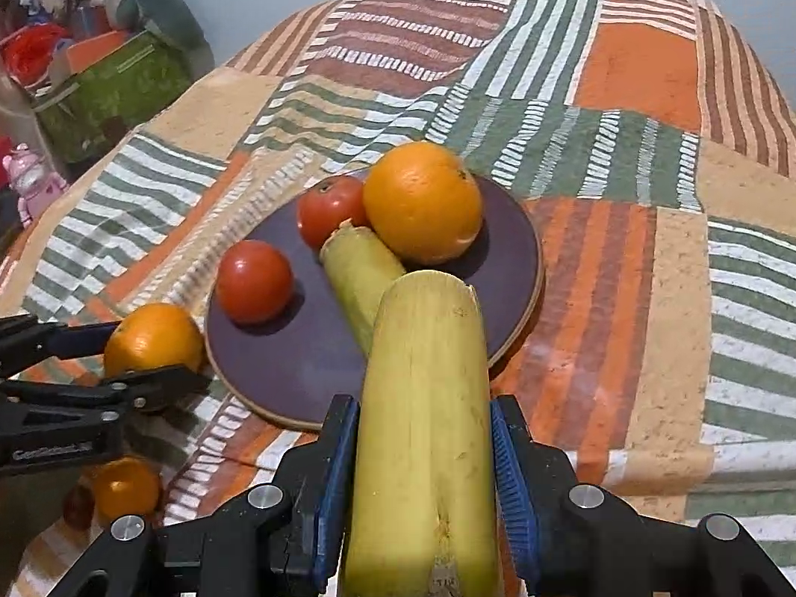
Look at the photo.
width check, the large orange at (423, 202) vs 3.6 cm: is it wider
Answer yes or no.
Yes
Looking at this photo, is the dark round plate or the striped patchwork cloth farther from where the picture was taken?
dark round plate
